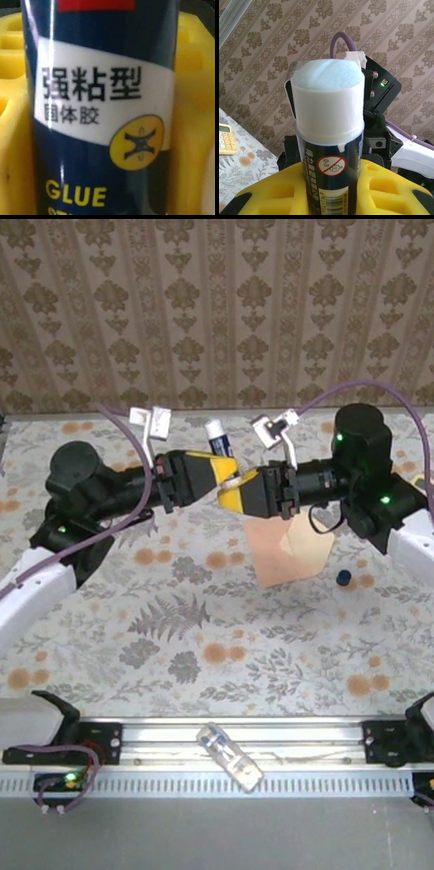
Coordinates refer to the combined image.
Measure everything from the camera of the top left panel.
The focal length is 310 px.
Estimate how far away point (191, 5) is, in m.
0.093
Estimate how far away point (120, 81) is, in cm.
4.2
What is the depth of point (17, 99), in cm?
5.4
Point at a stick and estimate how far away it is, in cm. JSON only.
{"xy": [103, 104], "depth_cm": 4.2}
